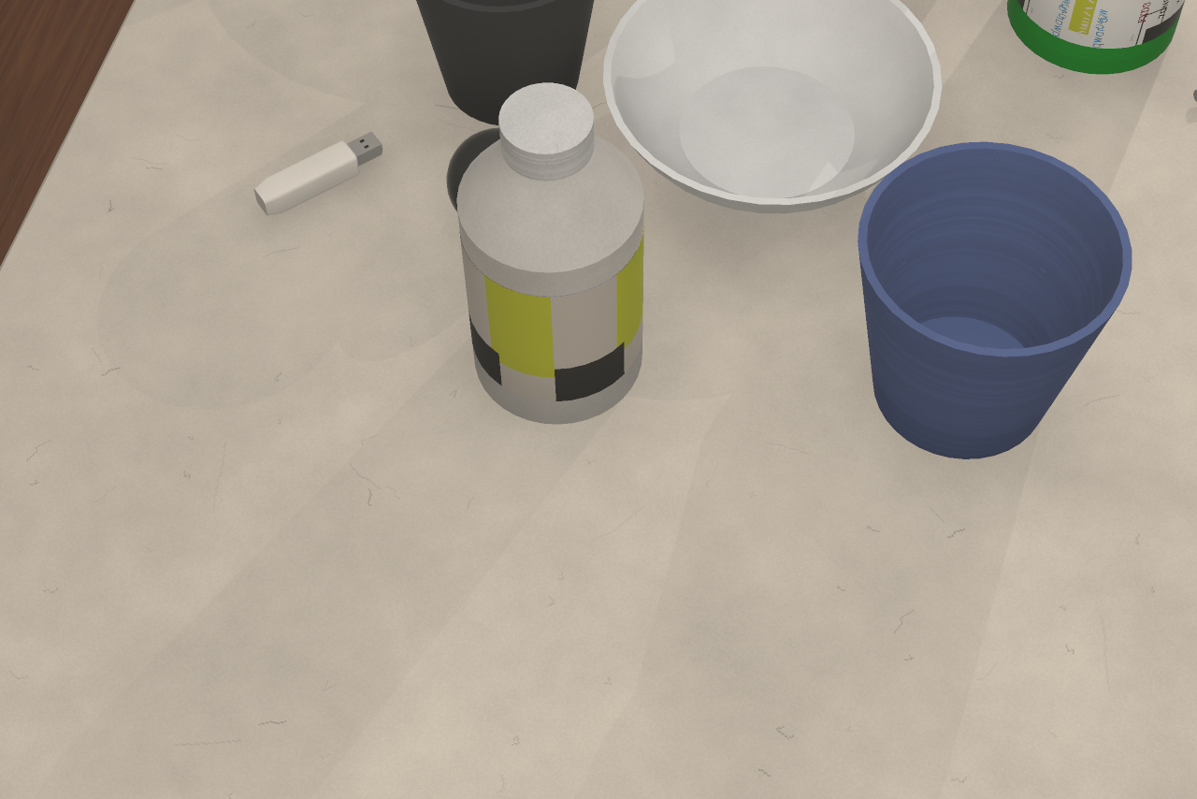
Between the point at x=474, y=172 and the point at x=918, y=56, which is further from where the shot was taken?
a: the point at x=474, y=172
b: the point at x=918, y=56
b
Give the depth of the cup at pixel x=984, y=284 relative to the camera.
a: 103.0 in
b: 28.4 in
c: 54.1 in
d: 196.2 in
b
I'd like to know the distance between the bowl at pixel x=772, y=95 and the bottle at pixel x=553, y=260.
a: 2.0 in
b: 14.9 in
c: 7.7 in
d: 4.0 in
c
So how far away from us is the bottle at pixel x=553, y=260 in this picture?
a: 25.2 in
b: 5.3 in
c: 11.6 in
a
